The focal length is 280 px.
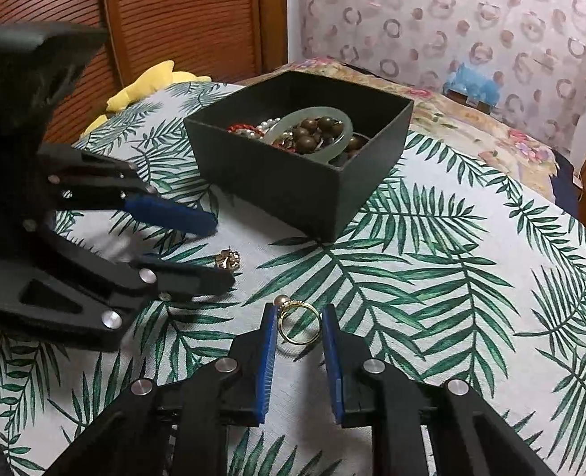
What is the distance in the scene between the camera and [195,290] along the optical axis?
0.402ft

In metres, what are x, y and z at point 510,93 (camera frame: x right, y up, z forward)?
(1.424, 0.971, 1.203)

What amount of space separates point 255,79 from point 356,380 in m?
1.240

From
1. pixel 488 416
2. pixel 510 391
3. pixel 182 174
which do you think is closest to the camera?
pixel 488 416

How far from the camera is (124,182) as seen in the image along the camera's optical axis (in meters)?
0.141

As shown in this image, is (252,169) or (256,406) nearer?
(256,406)

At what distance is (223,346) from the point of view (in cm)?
13.2

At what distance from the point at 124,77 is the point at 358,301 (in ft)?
3.390

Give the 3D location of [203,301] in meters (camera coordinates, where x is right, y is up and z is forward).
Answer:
(-0.051, -0.036, 0.149)

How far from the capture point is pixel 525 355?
4.32 inches

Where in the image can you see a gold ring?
(299,322)

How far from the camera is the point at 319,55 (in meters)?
1.910

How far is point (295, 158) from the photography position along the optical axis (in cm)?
13.7

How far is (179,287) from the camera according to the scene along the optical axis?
0.383 feet

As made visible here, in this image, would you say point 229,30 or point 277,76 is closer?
point 277,76

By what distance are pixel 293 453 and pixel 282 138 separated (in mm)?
218

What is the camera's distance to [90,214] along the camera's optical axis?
0.671 feet

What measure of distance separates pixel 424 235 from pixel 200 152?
17.2 cm
